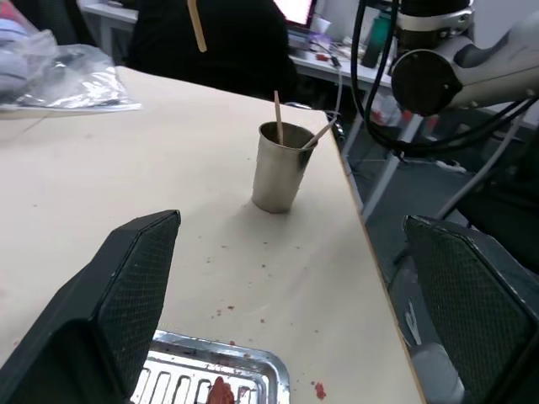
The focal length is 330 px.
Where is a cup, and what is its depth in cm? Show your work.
Location: (281, 169)
Edge pixels: (279, 212), (289, 124)
Apparent size = √((289 - 279)² + (212 - 124)²) = 89 px
Real size ≈ 9.6 cm
Distance from the camera = focal length × real size / apparent size = 330 × 9.6 / 89 = 35.6 cm
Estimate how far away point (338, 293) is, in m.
0.293
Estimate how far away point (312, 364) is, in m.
0.232
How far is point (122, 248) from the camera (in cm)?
7.1
